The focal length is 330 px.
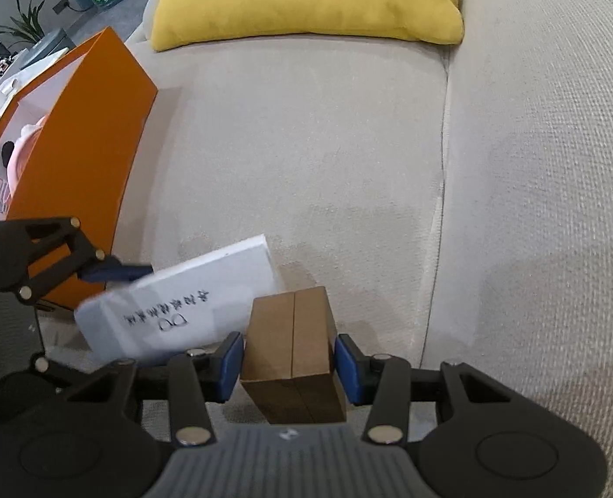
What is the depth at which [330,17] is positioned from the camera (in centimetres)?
29.8

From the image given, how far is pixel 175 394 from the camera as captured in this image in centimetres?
6.7

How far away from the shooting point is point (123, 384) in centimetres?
6.6

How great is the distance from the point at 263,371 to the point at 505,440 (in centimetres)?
9.2

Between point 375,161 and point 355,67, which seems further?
point 355,67

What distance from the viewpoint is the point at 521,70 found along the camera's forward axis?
163mm

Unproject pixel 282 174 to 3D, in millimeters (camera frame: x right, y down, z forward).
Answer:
(-20, -62, 261)

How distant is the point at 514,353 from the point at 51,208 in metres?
0.31

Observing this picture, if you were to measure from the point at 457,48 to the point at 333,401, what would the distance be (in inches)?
14.33

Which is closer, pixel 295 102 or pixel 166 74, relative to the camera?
pixel 295 102

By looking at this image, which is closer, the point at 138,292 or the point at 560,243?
the point at 560,243

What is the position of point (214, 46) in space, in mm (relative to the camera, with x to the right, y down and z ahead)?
(-120, -277, 364)

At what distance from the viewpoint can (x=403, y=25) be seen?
283mm

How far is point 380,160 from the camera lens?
10.22 inches

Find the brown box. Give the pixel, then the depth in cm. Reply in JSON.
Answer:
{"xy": [294, 349], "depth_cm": 12.5}

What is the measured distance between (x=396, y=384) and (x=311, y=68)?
32.8cm

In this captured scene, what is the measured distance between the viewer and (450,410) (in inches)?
2.46

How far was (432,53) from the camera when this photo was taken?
0.996ft
